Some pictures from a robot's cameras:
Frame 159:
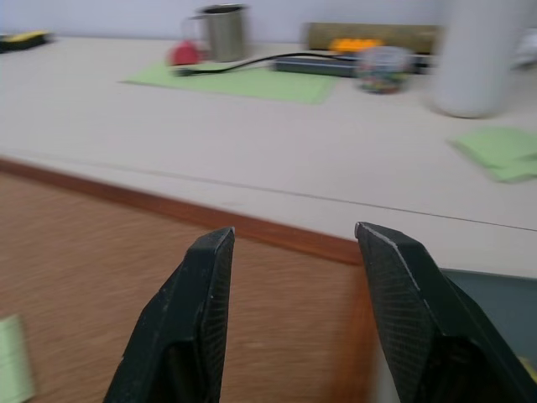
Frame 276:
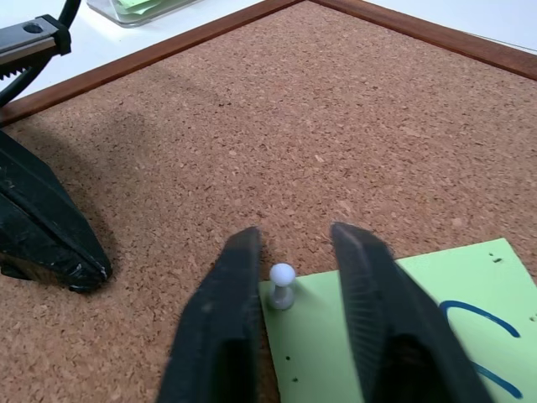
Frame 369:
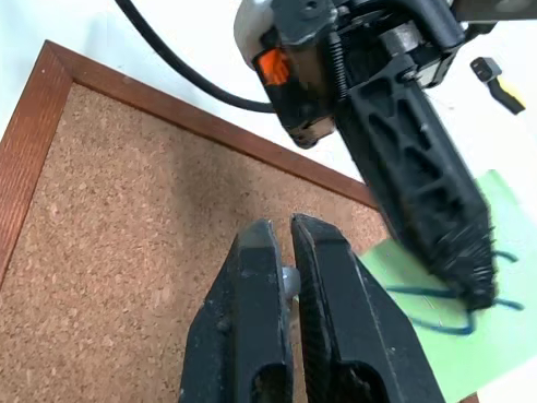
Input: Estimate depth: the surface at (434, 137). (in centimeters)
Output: 12.0 centimetres
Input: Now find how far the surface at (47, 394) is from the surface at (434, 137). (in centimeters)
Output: 13.9 centimetres
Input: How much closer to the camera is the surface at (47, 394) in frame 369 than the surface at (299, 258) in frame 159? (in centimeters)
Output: 7.1 centimetres
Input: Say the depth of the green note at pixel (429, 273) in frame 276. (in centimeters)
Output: 9.7 centimetres
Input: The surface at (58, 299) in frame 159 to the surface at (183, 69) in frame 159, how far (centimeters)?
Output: 42.2 centimetres
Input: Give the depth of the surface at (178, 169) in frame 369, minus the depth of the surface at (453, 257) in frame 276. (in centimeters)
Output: 10.8 centimetres
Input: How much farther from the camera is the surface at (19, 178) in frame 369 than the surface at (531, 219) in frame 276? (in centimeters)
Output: 4.8 centimetres
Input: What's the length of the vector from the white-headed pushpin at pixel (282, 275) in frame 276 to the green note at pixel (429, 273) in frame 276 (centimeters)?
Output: 4.5 centimetres
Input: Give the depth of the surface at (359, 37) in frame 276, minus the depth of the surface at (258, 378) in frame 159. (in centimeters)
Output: 4.5 centimetres
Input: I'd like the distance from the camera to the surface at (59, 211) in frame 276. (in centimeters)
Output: 10.1 centimetres
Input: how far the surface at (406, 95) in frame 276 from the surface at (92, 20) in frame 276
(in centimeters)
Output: 26.8 centimetres
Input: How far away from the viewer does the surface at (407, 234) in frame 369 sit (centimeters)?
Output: 12.4 centimetres
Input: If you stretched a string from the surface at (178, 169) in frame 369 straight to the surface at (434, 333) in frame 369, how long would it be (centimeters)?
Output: 13.4 centimetres
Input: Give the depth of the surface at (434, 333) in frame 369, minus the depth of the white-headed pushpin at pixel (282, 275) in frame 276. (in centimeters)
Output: 3.8 centimetres
